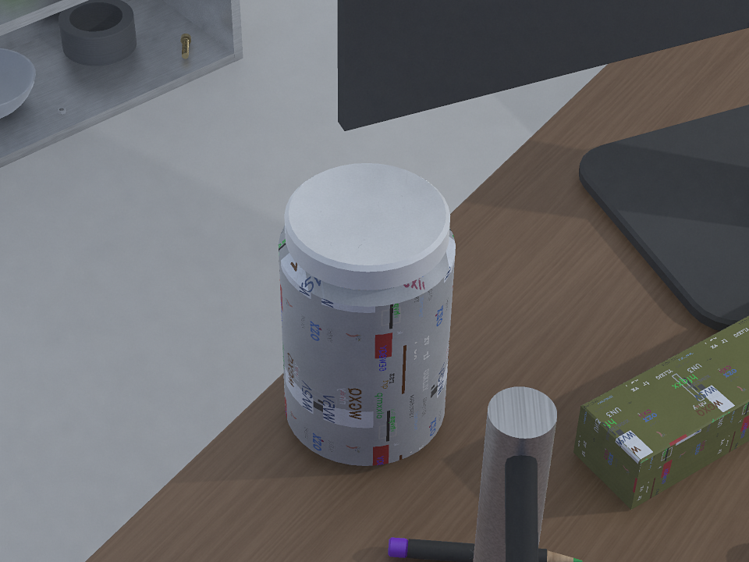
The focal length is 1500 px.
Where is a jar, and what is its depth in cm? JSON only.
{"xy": [366, 312], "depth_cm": 66.9}
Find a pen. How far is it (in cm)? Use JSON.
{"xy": [452, 551], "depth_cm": 70.1}
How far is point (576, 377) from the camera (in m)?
0.80
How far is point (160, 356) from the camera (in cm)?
174.9
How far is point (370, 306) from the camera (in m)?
0.67
